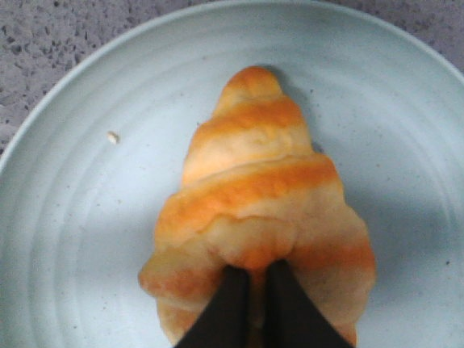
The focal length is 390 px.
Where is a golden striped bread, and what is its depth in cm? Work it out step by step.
Pixel: (259, 201)
Edge pixels: (142, 287), (341, 184)
Apparent size = sqrt((341 - 142)^2 + (287 - 184)^2) = 224 px
True size ≈ 7.4 cm
Distance from the camera = focal length * true size / apparent size = 390 * 7.4 / 224 = 12.9 cm
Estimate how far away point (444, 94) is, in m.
0.154
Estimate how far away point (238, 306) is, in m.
0.088
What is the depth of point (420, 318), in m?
0.176
